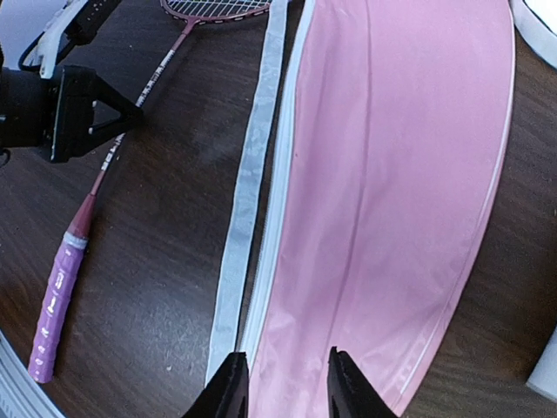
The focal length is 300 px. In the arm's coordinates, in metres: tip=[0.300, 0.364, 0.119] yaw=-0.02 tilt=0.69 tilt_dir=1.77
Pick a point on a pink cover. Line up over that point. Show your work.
Pink cover: pixel (405, 95)
Where the gripper would land: (313, 325)
Offset right in the image ≈ 0.082 m
Offset up in the image ≈ 0.167 m
Image right, in the arm's axes = (cos(yaw), sin(yaw)) = (cos(-0.02), sin(-0.02)) = (1.000, -0.020)
Image up, in the arm's axes = (-sin(yaw), cos(yaw)) = (0.020, 1.000)
Move = offset right × image right + offset up × image up = 0.082 × (1.000, -0.020) + 0.167 × (0.020, 1.000) = (0.085, 0.165) m
Target = tip + move = (0.300, 0.364) + (0.085, 0.165) = (0.385, 0.529) m
Distance to move = √(0.085² + 0.165²) = 0.186 m
Already lined up (within 0.02 m)? 0.186 ≥ 0.02, so no
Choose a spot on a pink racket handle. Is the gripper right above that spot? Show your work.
Pink racket handle: pixel (68, 259)
Where the gripper would land: (313, 325)
Offset right in the image ≈ -0.218 m
Offset up in the image ≈ 0.042 m
Image right, in the arm's axes = (cos(yaw), sin(yaw)) = (cos(-0.02), sin(-0.02)) = (1.000, -0.020)
Image up, in the arm's axes = (-sin(yaw), cos(yaw)) = (0.020, 1.000)
Move = offset right × image right + offset up × image up = -0.218 × (1.000, -0.020) + 0.042 × (0.020, 1.000) = (-0.217, 0.046) m
Target = tip + move = (0.300, 0.364) + (-0.217, 0.046) = (0.083, 0.410) m
Distance to move = √((-0.217)² + 0.046²) = 0.222 m
Lined up (within 0.02 m)? 0.222 ≥ 0.02, so no
